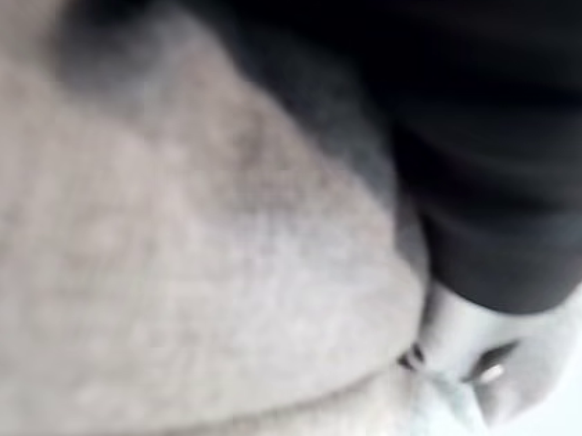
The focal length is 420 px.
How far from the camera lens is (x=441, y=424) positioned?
102mm

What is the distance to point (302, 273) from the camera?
65 millimetres

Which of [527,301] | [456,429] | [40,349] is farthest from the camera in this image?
[456,429]

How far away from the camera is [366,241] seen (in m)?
0.070

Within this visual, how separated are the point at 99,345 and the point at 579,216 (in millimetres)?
69

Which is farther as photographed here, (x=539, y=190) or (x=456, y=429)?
(x=456, y=429)

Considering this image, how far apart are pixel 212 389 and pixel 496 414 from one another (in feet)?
0.261

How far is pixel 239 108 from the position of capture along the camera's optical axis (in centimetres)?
6.5

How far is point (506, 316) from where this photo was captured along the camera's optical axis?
0.255ft

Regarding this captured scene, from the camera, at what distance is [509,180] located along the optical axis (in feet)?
0.193

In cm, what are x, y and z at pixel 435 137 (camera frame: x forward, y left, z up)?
(6.1, -2.1, 1.2)

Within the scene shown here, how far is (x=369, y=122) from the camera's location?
7.1 cm

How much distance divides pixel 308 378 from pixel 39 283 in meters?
0.041

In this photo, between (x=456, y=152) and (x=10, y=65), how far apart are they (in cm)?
5.7

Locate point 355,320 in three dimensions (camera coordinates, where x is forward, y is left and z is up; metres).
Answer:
(0.071, -0.011, -0.018)

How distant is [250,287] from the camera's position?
61 mm

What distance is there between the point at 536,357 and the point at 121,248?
94 mm

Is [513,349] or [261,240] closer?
[261,240]

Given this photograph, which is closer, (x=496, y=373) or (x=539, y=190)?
(x=539, y=190)

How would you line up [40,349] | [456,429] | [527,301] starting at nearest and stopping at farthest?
[40,349] < [527,301] < [456,429]

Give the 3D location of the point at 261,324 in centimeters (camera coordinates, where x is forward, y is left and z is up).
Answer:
(6.2, 0.4, -1.6)

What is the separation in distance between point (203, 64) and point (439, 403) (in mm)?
93

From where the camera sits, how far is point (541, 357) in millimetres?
93
